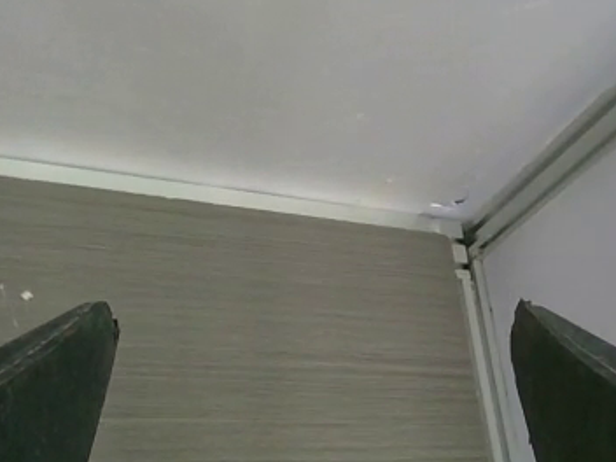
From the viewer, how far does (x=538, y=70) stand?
54.3 cm

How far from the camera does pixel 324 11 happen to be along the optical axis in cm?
47.9

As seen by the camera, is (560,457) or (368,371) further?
(368,371)

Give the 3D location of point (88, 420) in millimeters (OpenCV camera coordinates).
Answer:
(-43, 38, 136)

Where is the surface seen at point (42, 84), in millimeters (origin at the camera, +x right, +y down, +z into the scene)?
(-203, -112, 528)

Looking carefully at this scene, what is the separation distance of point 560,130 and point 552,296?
151 mm

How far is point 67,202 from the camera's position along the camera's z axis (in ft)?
1.912

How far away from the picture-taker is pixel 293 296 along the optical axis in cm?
61.1

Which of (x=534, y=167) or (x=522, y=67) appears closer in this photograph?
(x=522, y=67)

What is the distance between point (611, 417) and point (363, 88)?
1.556ft

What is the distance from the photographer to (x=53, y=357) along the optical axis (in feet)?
0.386

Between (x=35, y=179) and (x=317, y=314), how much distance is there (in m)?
0.268

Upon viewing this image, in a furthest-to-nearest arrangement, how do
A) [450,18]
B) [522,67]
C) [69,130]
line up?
[69,130]
[522,67]
[450,18]

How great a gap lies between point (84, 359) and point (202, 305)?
0.449 meters

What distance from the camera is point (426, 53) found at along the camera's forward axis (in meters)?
0.520

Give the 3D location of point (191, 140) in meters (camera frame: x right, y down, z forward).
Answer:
(-0.100, -0.078, 0.596)

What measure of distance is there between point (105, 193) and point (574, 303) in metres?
0.421

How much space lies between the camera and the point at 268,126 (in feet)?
1.928

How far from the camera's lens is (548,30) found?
0.505 meters

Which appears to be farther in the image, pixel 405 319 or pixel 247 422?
pixel 405 319

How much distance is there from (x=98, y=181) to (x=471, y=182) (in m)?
0.354

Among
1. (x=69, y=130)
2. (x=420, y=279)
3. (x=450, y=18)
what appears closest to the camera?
(x=450, y=18)

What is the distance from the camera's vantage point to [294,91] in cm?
55.1
